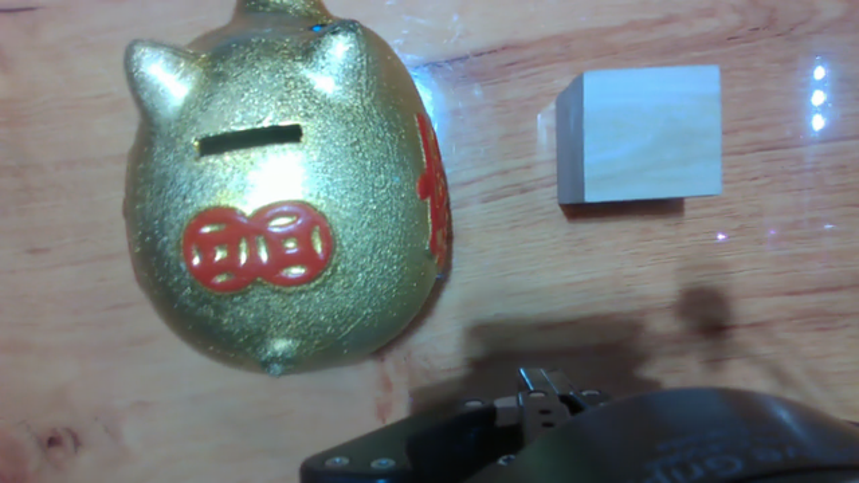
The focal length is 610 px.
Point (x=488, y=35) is 0.0 centimetres above the table.
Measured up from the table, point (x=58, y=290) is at 0.0 centimetres.
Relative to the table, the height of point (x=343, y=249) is 11.7 centimetres.
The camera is 32.9 centimetres above the table.
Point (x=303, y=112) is 11.6 centimetres above the table.
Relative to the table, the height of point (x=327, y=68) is 11.1 centimetres.
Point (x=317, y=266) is 12.0 centimetres above the table.
